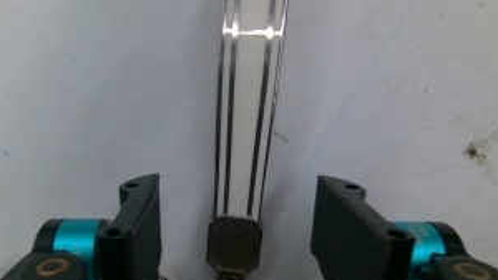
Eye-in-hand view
1. Could you estimate how far the metal clasp is from the camera? Answer in cm.
10.9cm
2. Does the metal clasp measure wider than 3cm across? Reply YES or NO.
NO
